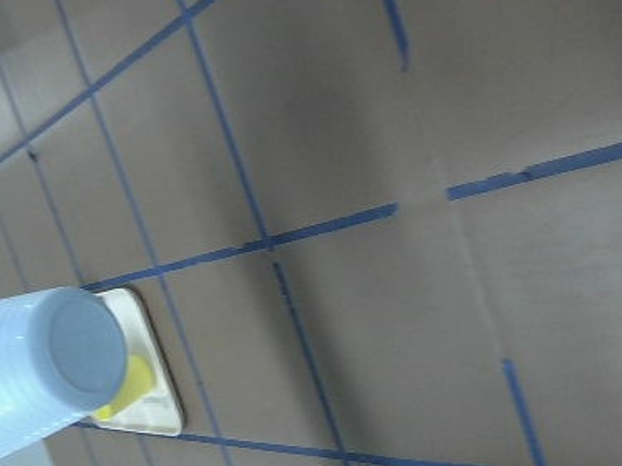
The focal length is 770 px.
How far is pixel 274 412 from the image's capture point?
0.88 m

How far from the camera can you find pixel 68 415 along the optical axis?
422mm

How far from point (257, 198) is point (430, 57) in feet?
0.85

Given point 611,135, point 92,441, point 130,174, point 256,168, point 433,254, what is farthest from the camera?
point 92,441

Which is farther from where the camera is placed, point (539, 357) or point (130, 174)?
point (130, 174)

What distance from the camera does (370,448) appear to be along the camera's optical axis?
0.77 metres

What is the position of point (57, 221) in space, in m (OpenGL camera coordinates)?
(-0.389, 0.018, -1.159)

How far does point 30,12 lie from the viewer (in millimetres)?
1012

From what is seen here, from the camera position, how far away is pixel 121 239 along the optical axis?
3.350 ft

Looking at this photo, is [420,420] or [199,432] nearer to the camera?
[420,420]

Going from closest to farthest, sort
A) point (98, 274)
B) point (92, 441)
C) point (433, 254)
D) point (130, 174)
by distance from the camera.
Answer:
1. point (433, 254)
2. point (130, 174)
3. point (98, 274)
4. point (92, 441)

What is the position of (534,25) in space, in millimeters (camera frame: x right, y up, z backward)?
(144, 134, -522)

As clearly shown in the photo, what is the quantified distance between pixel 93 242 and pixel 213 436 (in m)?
0.33

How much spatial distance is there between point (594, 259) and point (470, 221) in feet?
0.32

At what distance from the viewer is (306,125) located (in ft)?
2.30

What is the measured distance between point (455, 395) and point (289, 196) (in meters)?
0.24

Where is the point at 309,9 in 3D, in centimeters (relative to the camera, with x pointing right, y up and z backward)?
(-0.2, 18.7, -65.6)

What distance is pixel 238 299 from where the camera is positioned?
33.96 inches

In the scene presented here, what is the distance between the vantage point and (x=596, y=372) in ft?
1.85

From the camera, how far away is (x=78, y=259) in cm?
114.5

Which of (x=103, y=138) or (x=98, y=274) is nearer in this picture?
(x=103, y=138)

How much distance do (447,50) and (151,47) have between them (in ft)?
1.27

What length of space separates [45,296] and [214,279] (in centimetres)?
45.1
